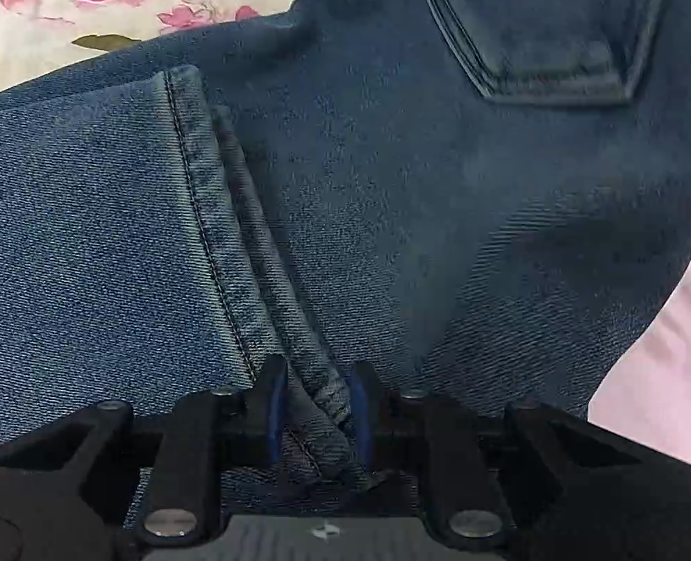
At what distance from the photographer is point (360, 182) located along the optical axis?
19.6 cm

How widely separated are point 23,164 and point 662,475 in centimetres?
20.3

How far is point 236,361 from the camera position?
151mm

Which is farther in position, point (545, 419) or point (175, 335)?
point (175, 335)

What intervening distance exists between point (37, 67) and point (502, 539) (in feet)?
0.959

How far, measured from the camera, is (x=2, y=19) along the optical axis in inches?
9.53

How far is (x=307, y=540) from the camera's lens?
5.9 cm

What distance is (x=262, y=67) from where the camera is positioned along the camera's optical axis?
0.744 ft

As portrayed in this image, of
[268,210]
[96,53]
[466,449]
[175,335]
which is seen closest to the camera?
[466,449]

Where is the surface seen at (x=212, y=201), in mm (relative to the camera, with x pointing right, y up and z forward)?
(-45, 27, 170)

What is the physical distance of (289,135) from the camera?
0.204m

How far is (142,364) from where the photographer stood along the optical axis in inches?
5.69

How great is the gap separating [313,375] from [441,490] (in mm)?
89

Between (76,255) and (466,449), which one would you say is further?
(76,255)

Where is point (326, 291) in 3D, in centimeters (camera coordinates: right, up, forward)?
(-0.6, -0.4, 17.3)

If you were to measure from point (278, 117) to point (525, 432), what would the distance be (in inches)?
6.59

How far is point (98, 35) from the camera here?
245 mm

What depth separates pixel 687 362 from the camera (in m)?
0.200

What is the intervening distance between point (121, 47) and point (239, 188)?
14.0 centimetres

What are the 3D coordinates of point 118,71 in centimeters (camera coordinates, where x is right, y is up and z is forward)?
(-10.5, 9.6, 20.8)

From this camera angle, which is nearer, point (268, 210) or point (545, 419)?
point (545, 419)

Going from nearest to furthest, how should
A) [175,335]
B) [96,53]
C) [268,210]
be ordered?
[175,335] → [268,210] → [96,53]

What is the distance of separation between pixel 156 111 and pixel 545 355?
166 mm
